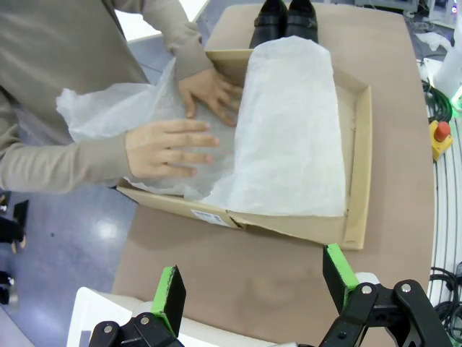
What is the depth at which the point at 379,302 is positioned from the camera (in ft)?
0.280

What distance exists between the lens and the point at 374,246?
0.396 metres

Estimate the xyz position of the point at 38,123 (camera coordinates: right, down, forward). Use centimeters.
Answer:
(-42.7, -11.8, 46.0)

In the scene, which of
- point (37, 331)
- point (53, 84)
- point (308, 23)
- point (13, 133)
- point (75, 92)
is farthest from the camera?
point (37, 331)

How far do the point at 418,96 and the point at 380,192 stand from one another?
0.890 ft

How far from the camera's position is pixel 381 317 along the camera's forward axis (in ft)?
0.283

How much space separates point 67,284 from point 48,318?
43.6cm

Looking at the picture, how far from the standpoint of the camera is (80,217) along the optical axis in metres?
1.840

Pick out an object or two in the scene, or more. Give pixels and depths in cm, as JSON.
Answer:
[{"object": "box", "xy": [187, 208], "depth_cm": 41.2}]

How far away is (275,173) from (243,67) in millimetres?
289

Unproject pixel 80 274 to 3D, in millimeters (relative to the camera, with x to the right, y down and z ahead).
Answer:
(-1130, 725, 1648)

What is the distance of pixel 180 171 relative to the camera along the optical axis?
0.383m

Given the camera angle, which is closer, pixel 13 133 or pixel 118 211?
pixel 13 133

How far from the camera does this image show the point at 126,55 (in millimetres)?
550

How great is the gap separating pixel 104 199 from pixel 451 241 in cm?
202.7

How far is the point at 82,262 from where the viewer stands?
1.682 metres

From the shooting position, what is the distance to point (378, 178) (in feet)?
1.442

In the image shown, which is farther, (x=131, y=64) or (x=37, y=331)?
(x=37, y=331)
